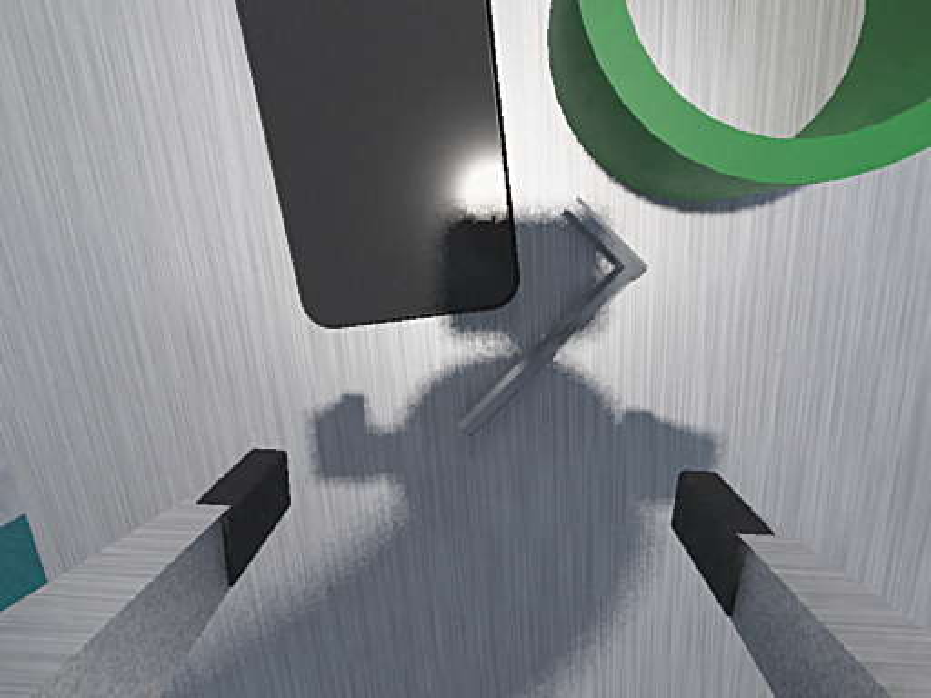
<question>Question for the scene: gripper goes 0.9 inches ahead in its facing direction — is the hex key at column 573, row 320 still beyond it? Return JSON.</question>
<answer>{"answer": true}</answer>
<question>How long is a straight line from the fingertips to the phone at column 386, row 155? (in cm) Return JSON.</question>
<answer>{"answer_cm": 9.7}</answer>
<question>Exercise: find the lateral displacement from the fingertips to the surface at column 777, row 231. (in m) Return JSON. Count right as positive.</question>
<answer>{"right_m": 0.088}</answer>
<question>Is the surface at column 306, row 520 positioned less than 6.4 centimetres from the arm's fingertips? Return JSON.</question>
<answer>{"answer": false}</answer>
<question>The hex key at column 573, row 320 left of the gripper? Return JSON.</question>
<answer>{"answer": false}</answer>
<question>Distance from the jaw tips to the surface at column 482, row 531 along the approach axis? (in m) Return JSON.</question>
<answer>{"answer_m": 0.058}</answer>
